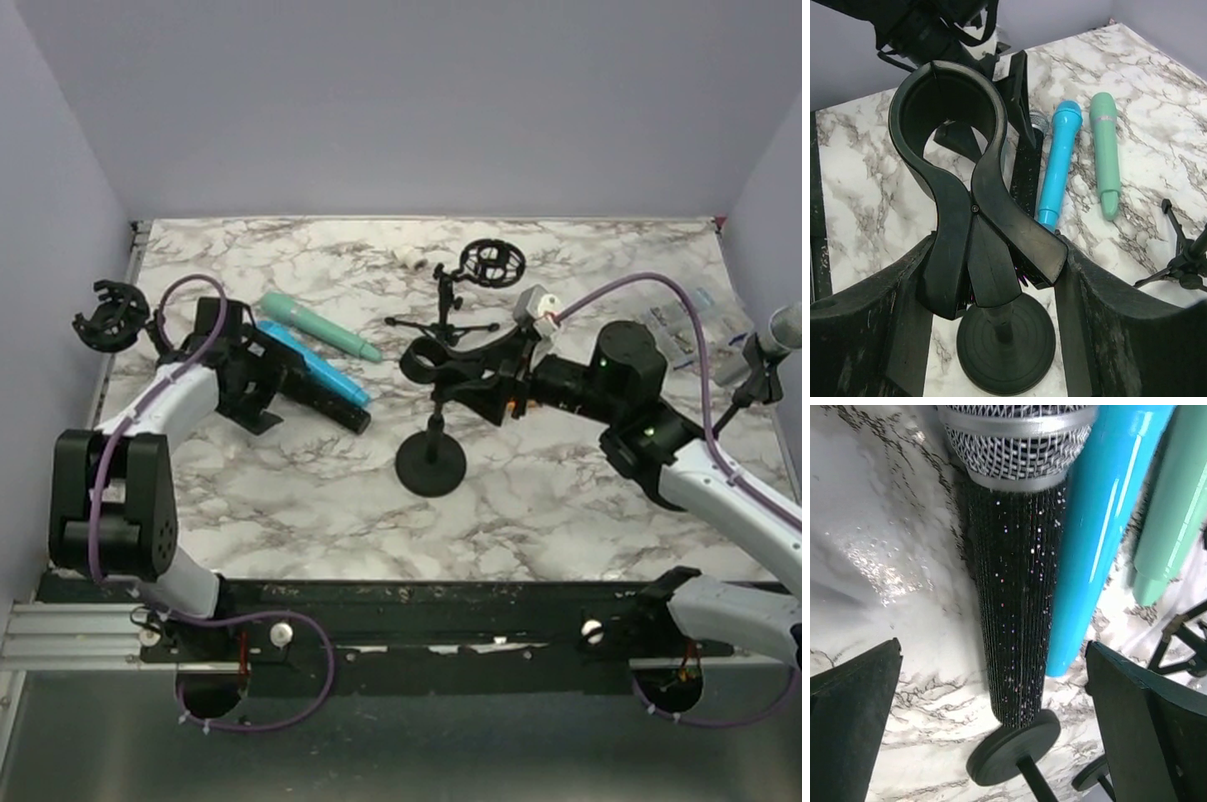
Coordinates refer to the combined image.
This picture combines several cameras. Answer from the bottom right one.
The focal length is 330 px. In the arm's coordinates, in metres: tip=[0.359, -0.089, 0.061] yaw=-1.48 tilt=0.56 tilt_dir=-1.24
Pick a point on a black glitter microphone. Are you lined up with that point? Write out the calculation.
Black glitter microphone: at (1013, 588)
Spot straight below the gripper: (953, 595)
Error right in the picture ≈ 0.014 m
Error up in the picture ≈ 0.026 m
Picture right, in the arm's axes = (cos(yaw), sin(yaw)) = (cos(-1.48), sin(-1.48)) = (0.091, -0.996)
Picture up, in the arm's axes = (-sin(yaw), cos(yaw)) = (0.996, 0.091)
Move = error right × picture right + error up × picture up = 0.014 × (0.091, -0.996) + 0.026 × (0.996, 0.091) = (0.027, -0.012) m
Goal = tip + move = (0.359, -0.089) + (0.027, -0.012) = (0.386, -0.101) m
Length of the move = √(0.027² + (-0.012)²) = 0.030 m
Lined up (within 0.02 m)? 0.030 ≥ 0.02, so no
